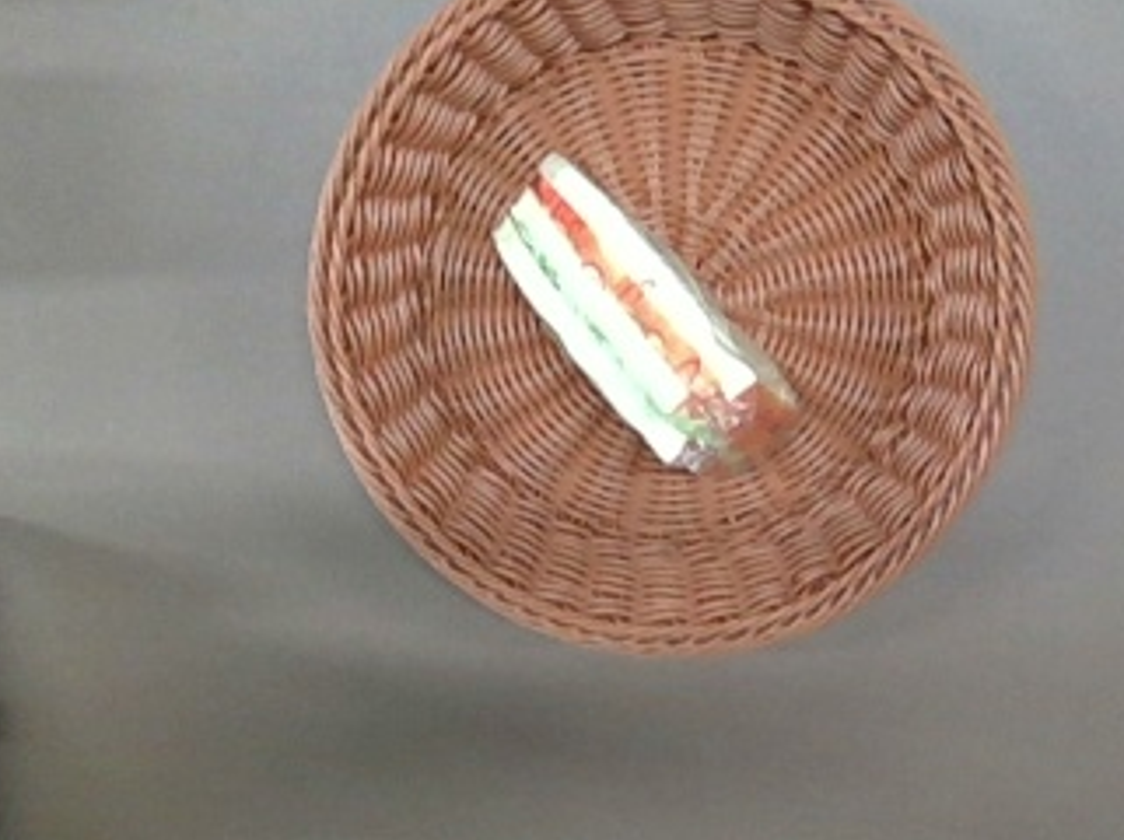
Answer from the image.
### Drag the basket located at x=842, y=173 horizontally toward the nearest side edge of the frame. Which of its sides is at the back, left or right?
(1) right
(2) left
2

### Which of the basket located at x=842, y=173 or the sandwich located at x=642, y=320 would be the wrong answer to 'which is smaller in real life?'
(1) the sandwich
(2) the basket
2

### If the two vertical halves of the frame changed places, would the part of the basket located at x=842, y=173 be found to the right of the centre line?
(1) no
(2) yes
1

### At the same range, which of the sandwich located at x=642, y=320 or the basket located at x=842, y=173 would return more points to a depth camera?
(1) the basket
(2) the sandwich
1

